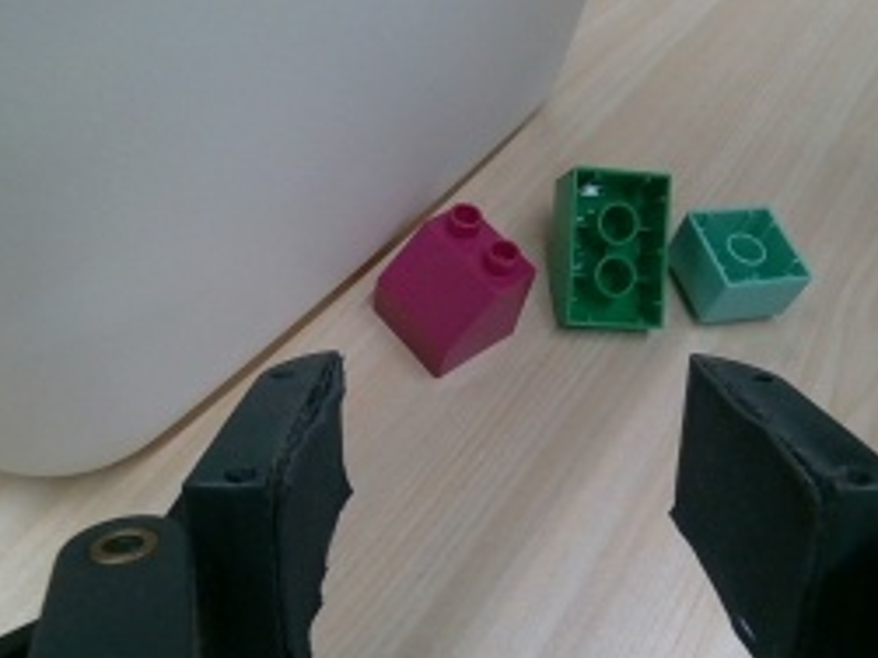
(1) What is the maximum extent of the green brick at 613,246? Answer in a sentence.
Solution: Measured along its longest side, the green brick at 613,246 is about 5.0 centimeters.
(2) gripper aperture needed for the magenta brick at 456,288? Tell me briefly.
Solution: The magenta brick at 456,288 measures 4.1 centimeters across.
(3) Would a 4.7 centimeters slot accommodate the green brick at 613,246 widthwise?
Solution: Yes
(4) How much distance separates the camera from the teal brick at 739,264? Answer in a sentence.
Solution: Seen from the camera, the teal brick at 739,264 lies at a depth of 23.9 centimeters.
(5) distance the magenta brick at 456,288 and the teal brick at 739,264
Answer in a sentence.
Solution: The distance separating the magenta brick at 456,288 and the teal brick at 739,264 is roughly 9.5 centimeters.
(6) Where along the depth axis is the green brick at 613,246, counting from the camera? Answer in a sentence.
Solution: Seen from the camera, the green brick at 613,246 lies at a depth of 23.7 centimeters.
